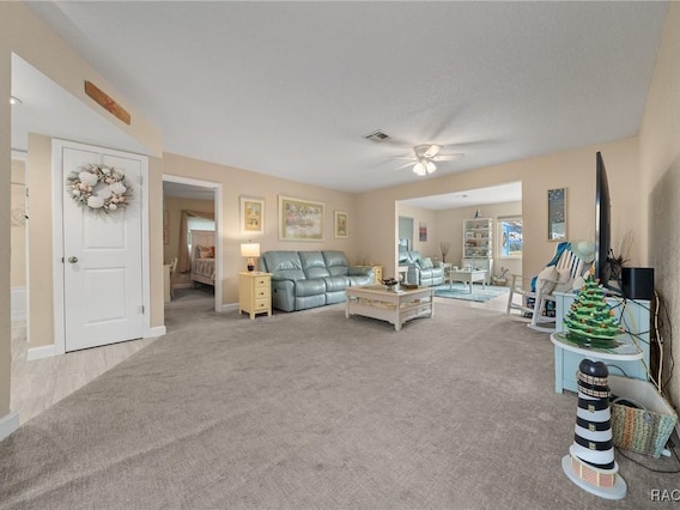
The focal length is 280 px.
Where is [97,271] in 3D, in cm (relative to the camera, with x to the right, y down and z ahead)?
(-255, 17, 317)

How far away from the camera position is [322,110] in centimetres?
290

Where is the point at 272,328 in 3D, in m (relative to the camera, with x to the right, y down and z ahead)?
(-0.85, 0.96, 3.74)

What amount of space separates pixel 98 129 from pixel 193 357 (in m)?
2.26

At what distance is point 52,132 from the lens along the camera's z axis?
281 centimetres

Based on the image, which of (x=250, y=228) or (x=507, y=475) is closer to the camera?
(x=507, y=475)

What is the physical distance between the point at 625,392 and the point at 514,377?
680 mm

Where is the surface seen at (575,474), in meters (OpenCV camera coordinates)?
(1.04, 0.97, 1.18)

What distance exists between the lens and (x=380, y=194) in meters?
6.51

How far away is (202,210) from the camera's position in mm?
7981

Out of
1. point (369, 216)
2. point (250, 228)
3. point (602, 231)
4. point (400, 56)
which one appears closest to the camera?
point (602, 231)

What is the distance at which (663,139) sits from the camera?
1.85m

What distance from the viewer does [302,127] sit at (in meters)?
3.31

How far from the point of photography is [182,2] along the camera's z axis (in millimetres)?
1679

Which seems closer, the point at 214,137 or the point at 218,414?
the point at 218,414

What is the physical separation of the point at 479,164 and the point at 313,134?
9.37 ft

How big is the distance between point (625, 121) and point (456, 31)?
8.80 ft

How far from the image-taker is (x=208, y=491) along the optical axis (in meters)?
1.21

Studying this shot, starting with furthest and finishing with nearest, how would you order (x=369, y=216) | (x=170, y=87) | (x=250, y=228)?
(x=369, y=216) → (x=250, y=228) → (x=170, y=87)

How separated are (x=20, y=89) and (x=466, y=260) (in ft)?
28.8

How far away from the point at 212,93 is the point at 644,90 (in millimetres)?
3883

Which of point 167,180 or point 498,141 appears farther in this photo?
point 167,180

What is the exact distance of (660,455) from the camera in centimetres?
128
